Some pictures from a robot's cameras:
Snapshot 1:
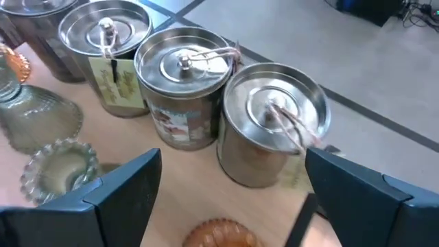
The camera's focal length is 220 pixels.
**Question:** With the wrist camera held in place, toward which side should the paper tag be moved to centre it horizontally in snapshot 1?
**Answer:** Right

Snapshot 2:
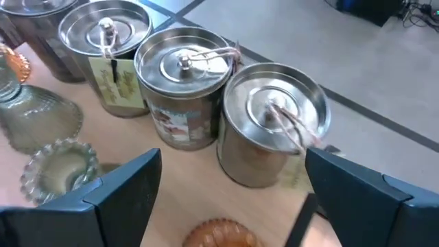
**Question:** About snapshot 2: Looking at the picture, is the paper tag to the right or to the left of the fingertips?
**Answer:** Left

